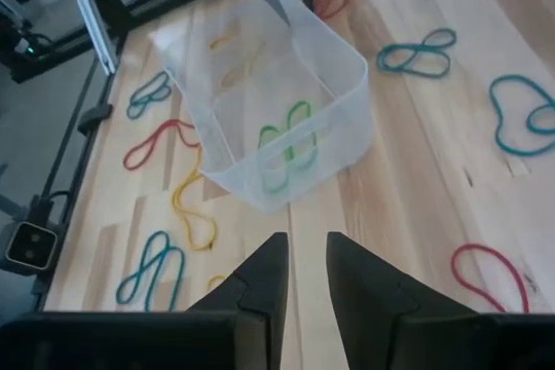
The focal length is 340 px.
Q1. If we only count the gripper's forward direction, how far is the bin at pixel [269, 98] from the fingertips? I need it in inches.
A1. 11.0 in

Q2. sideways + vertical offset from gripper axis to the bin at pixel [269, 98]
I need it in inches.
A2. Left 0.7 in; up 0.8 in

